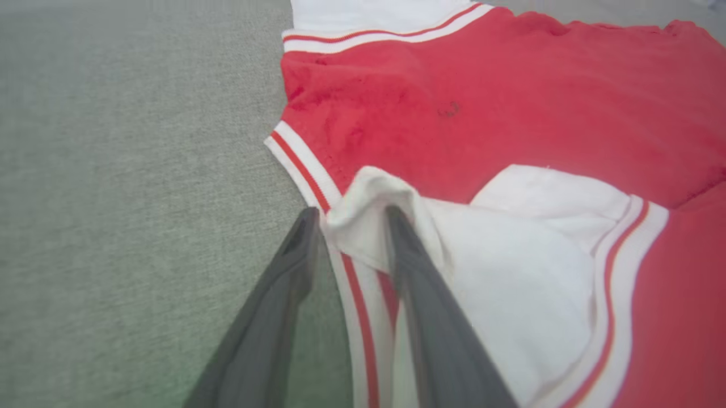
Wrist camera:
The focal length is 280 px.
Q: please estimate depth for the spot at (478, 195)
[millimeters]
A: 130 mm
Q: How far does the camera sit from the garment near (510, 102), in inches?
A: 6.7 in
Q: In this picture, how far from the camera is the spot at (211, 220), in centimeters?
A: 11.6 cm
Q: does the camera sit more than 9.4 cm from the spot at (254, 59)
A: yep
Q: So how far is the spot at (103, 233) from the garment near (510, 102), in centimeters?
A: 21.8 cm
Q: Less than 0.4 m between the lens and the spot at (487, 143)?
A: yep
